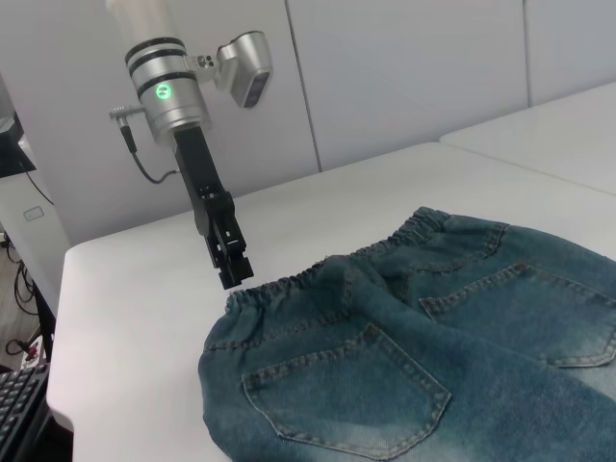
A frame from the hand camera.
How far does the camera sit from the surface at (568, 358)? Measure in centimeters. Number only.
38.6
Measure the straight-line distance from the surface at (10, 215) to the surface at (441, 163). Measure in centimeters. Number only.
114.6
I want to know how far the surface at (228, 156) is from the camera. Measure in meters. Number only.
0.861
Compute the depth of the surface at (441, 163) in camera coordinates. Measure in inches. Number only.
32.9
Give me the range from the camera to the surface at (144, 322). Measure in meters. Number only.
0.570
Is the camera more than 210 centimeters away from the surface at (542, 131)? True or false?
False
